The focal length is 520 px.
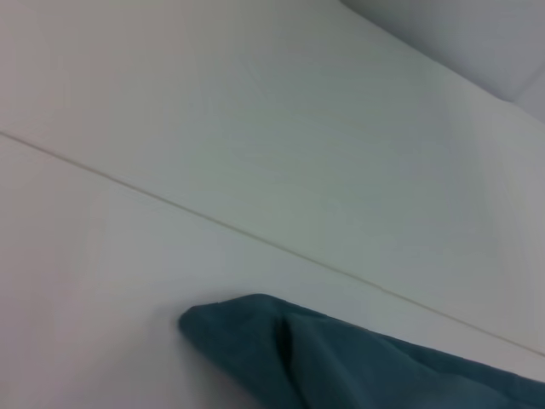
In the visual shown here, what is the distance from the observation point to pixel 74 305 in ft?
0.835

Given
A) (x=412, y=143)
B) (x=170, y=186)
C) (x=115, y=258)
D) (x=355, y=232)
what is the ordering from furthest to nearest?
(x=412, y=143)
(x=355, y=232)
(x=170, y=186)
(x=115, y=258)

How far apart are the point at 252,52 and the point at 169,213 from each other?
0.916 ft

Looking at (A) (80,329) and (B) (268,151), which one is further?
(B) (268,151)

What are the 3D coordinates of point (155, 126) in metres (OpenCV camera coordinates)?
(-0.082, -0.060, 0.381)

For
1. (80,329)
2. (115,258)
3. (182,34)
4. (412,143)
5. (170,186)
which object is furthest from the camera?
(412,143)

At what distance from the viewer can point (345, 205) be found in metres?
0.437

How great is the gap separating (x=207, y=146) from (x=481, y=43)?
65.5cm

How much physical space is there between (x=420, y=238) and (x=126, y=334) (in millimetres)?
292

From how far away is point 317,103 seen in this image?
1.775 feet

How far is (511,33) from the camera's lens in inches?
33.52

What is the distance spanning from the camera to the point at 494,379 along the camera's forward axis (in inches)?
14.83

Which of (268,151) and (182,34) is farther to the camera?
(182,34)

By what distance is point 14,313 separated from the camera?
0.238 m

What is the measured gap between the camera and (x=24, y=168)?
0.295 m

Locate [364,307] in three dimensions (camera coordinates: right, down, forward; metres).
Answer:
(0.068, 0.069, 0.362)

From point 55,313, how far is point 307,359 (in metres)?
0.138

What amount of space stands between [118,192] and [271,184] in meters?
0.128

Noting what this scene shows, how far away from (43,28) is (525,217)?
541mm

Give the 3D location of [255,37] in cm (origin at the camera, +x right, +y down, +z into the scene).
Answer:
(-1.2, -18.9, 57.6)

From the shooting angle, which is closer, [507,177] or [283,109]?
[283,109]

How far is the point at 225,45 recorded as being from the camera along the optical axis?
526 millimetres

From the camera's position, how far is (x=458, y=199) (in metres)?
0.556
